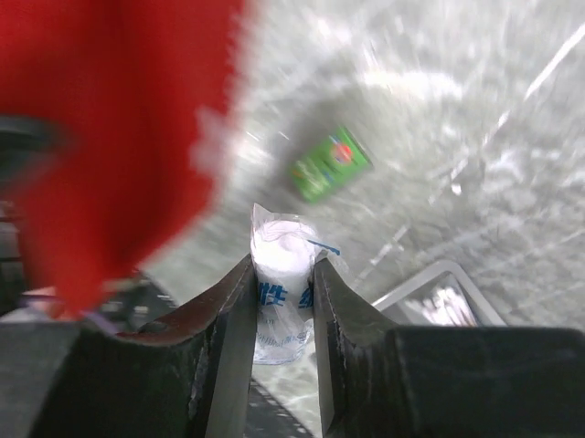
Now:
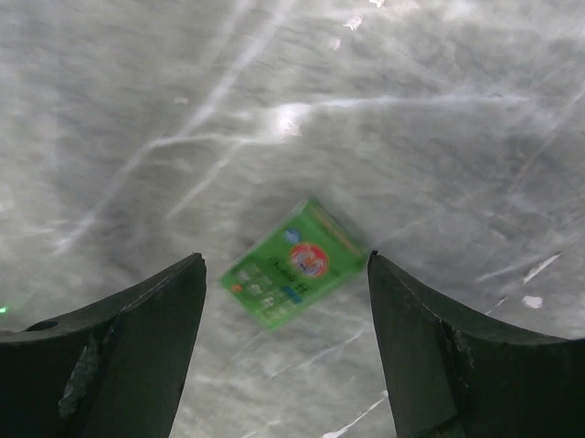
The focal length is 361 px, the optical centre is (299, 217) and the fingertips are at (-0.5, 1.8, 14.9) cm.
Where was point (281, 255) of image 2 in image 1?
[326, 150]
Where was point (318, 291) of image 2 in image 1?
[344, 174]
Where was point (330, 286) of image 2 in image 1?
[350, 170]
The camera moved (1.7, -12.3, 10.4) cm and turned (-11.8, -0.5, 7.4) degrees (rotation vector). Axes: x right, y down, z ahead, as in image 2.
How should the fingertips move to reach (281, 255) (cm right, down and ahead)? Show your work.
Same point in image 1: (326, 150)
Lens distortion: small
With the camera's turn undone = (326, 150) rotated by (11.8, 0.5, -7.4) degrees = (317, 66)
Parallax in y = 66 - 255 = -189 px
Pixels from centre = 66 - 217 = -151 px
Depth = (focal length · move down - pixels from centre · move ahead) / parallax = (361 · (-12.3) - (-151) · 10.4) / (-189) = (-4440.3 - (-1570.4)) / (-189) = -2869.9 / (-189) = 15.2 cm
Right of the camera = (x - centre x) · depth / focal length = (281 - 299) · 15.2 / 361 = -0.8 cm
Down from the camera = (y - centre y) · depth / focal length = (255 - 217) · 15.2 / 361 = 1.6 cm
From the fingertips = (right, down, depth) - fingertips = (-0.8, 1.6, 15.2) - (-0.5, 1.8, 14.9) = (-0.3, -0.2, 0.3) cm
Between the fingers? yes
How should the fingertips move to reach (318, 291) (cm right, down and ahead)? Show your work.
Same point in image 1: (344, 174)
Lens distortion: small
With the camera's turn undone = (344, 174) rotated by (11.8, 0.5, -7.4) degrees = (338, 90)
Parallax in y = 90 - 291 = -201 px
Pixels from centre = 90 - 217 = -127 px
Depth = (focal length · move down - pixels from centre · move ahead) / parallax = (361 · (-12.3) - (-127) · 10.4) / (-201) = (-4440.3 - (-1320.8)) / (-201) = -3119.5 / (-201) = 15.5 cm
Right of the camera = (x - centre x) · depth / focal length = (318 - 299) · 15.5 / 361 = 0.8 cm
Down from the camera = (y - centre y) · depth / focal length = (291 - 217) · 15.5 / 361 = 3.2 cm
From the fingertips = (right, down, depth) - fingertips = (0.8, 3.2, 15.5) - (-0.5, 1.8, 14.9) = (1.3, 1.4, 0.6) cm
Between the fingers? maybe
